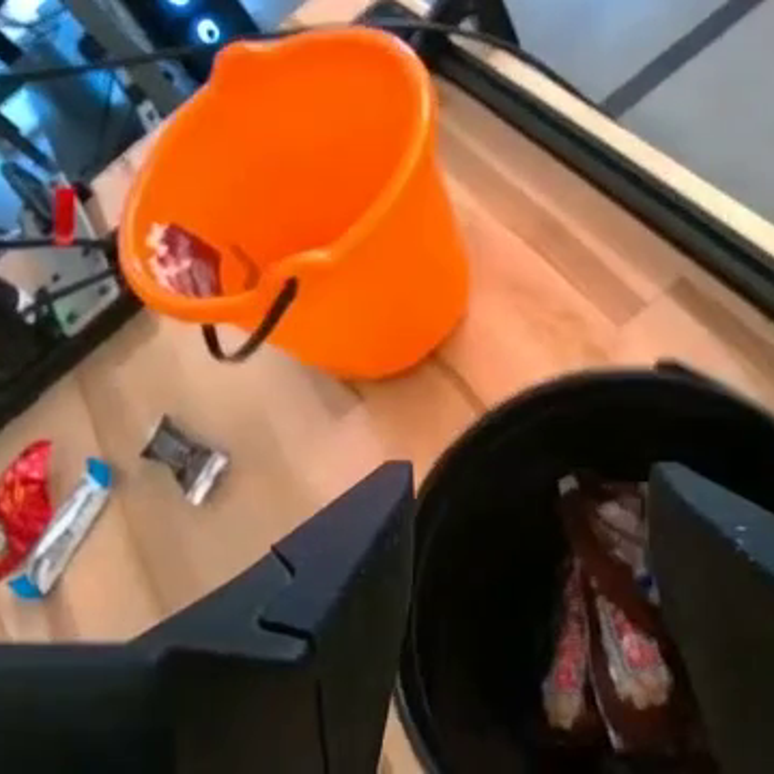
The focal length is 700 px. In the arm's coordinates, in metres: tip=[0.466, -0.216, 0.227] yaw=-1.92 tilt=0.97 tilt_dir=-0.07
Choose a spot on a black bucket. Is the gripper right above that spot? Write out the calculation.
Black bucket: at (607, 422)
Going straight down, the gripper lands at: (712, 693)
Error right in the picture ≈ -0.013 m
Error up in the picture ≈ 0.079 m
Picture right, in the arm's axes = (cos(yaw), sin(yaw)) = (cos(-1.92), sin(-1.92)) = (-0.342, -0.940)
Picture up, in the arm's axes = (-sin(yaw), cos(yaw)) = (0.940, -0.342)
Move = error right × picture right + error up × picture up = -0.013 × (-0.342, -0.940) + 0.079 × (0.940, -0.342) = (0.079, -0.015) m
New position = tip + move = (0.466, -0.216) + (0.079, -0.015) = (0.545, -0.231) m
Distance to move = √(0.079² + (-0.015)²) = 0.080 m
Lined up (within 0.02 m)? 0.080 ≥ 0.02, so no
